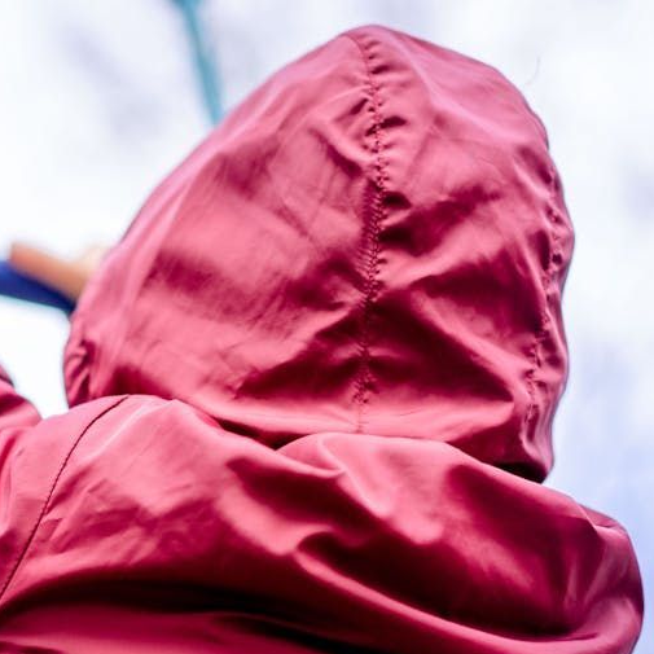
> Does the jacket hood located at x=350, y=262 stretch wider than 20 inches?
No
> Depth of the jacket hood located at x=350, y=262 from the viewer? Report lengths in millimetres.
Roughly 888 millimetres.
